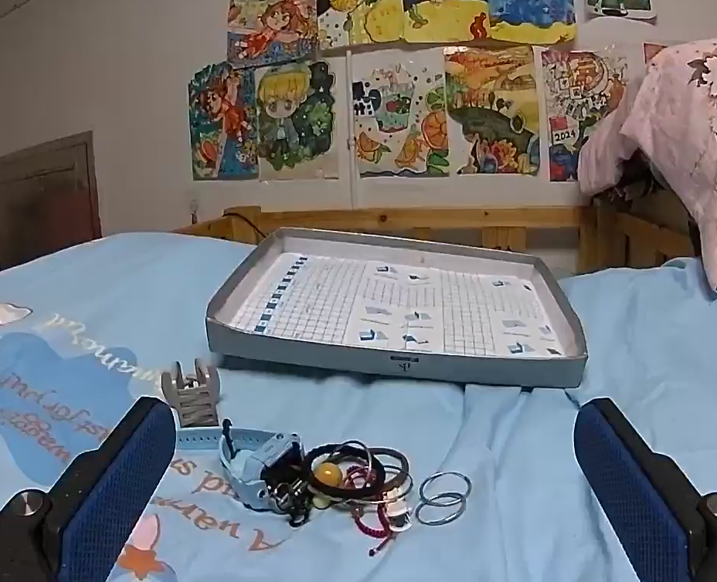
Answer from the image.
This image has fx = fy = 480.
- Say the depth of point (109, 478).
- 0.074 m
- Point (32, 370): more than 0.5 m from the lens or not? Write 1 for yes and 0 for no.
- 0
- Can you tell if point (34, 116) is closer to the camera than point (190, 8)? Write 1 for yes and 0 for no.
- 0
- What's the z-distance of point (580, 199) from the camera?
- 1.199 m
